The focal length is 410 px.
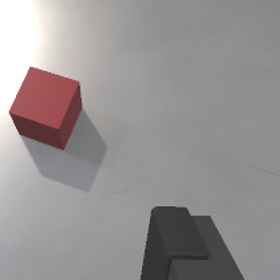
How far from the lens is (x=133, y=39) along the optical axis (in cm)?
23.8

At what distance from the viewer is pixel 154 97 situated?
0.225 metres

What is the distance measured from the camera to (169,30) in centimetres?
24.1

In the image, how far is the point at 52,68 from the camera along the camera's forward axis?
0.228 metres

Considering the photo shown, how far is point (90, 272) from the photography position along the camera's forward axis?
186 mm

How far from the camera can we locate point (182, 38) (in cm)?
23.9

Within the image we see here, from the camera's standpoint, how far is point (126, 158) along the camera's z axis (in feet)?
0.690

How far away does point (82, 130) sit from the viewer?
8.45 inches
